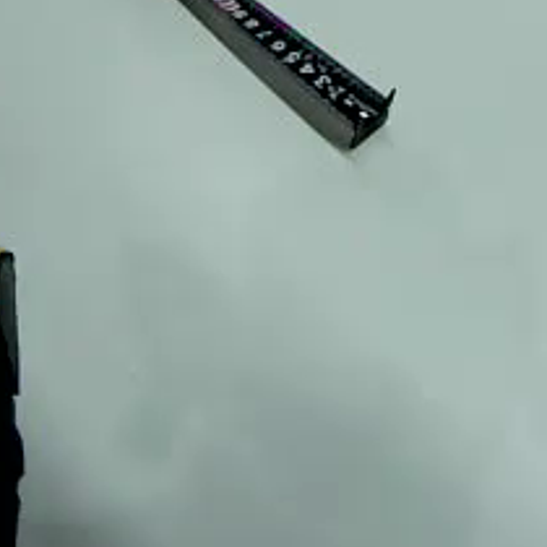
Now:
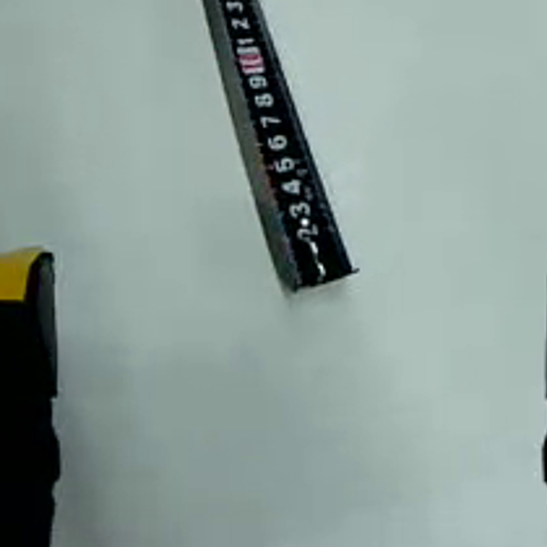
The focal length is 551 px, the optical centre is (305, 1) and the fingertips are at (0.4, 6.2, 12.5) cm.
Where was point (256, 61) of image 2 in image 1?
[230, 2]
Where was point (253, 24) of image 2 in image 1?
out of view
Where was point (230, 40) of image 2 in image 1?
out of view
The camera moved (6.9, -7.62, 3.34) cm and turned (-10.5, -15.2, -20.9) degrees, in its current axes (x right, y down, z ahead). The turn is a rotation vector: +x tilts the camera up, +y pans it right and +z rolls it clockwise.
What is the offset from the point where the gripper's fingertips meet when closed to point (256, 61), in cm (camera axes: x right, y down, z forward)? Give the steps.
Match in image 1: (230, 2)
Lens distortion: small
With the camera's turn undone = (230, 2) rotated by (10.5, 15.2, 20.9) degrees = (398, -99)
Parallax in y = -99 - 61 = -160 px
Pixels from centre = -99 - 1 = -100 px
Depth = (focal length * move down - pixels from centre * move ahead) / parallax = (551 * (-7.62) - (-100) * 3.34) / (-160) = (-4198.62 - (-334)) / (-160) = -3864.62 / (-160) = 24.2 cm
Right of the camera = (x - centre x) * depth / focal length = (256 - 305) * 24.2 / 551 = -2.2 cm
Down from the camera = (y - centre y) * depth / focal length = (61 - 1) * 24.2 / 551 = 2.6 cm
From the fingertips = (right, down, depth) - fingertips = (-2.2, 2.6, 24.2) - (0.4, 6.2, 12.5) = (-2.6, -3.6, 11.7) cm
Would the fingertips close on that exact spot? no
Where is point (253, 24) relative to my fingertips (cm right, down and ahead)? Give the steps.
Match in image 1: out of view, so can't triangulate
Depth by eye ≈ 25.8 cm
Right of the camera = (x - centre x) * depth / focal length = (253 - 305) * 25.8 / 551 = -2.4 cm
Down from the camera = (y - centre y) * depth / focal length = (24 - 1) * 25.8 / 551 = 1.1 cm
From the fingertips = (right, down, depth) - fingertips = (-2.4, 1.1, 25.8) - (0.4, 6.2, 12.5) = (-2.8, -5.1, 13.3) cm
Would the fingertips close on that exact spot? no
